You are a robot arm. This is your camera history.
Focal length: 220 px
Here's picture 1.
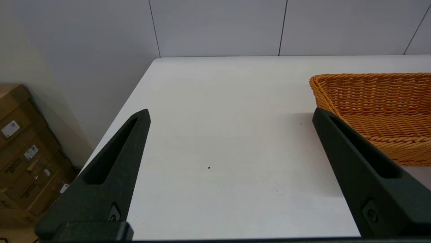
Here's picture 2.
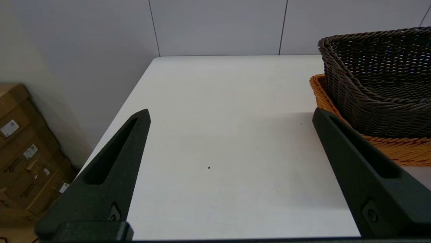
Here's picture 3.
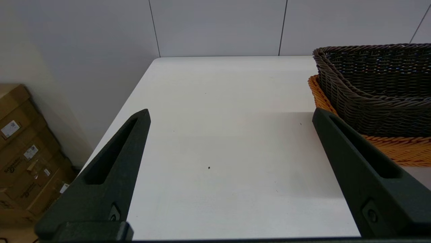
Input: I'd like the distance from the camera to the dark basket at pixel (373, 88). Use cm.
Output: 43.2 centimeters.
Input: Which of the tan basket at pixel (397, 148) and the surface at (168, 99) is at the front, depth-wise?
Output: The tan basket at pixel (397, 148).
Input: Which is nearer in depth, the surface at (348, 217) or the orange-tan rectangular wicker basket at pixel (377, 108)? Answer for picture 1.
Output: The surface at (348, 217).
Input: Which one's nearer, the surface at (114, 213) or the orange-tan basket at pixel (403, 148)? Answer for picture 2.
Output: The surface at (114, 213).
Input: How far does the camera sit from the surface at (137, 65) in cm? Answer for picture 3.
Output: 75.8 centimeters.
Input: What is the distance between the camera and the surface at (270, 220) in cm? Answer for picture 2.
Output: 29.5 centimeters.
